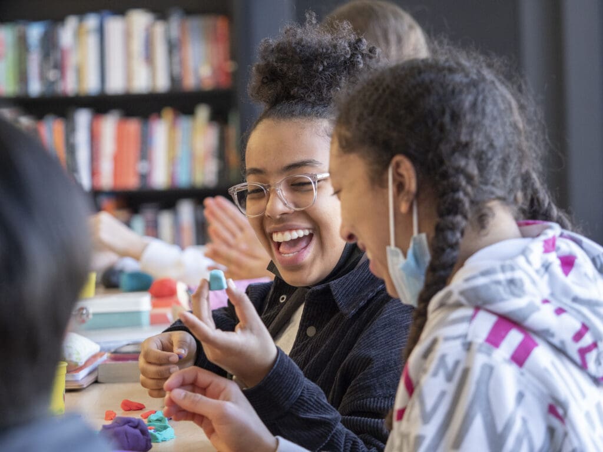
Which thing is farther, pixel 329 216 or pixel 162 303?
pixel 162 303

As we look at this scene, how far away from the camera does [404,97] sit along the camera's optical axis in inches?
31.1

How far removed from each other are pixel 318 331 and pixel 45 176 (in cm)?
74

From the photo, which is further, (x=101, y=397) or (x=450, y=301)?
(x=101, y=397)

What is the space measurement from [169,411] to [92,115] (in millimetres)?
2591

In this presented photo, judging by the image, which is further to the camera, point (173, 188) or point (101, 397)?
point (173, 188)

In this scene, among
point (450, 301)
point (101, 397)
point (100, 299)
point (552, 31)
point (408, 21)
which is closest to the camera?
point (450, 301)

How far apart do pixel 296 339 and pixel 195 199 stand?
211 cm

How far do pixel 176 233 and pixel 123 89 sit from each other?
65 cm

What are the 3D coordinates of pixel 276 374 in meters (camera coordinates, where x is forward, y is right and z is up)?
(0.87, -0.03, -0.17)

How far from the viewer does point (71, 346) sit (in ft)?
4.08

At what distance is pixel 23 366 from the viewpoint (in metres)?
0.49

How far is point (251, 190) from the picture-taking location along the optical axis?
1.27 metres

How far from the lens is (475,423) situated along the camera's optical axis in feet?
2.15

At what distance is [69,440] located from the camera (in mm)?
486

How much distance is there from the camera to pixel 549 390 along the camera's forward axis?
0.68 m

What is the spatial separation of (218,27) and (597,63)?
4.91ft

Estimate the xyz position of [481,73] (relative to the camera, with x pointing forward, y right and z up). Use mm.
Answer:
(834, 201, 171)

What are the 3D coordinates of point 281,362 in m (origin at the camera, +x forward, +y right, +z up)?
(0.88, -0.02, -0.16)

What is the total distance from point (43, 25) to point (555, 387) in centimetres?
302

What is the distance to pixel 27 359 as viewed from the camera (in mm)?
491

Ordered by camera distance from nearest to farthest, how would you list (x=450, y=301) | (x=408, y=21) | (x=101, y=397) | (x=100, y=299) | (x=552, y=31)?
(x=450, y=301) → (x=101, y=397) → (x=100, y=299) → (x=408, y=21) → (x=552, y=31)

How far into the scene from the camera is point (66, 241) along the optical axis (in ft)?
1.65
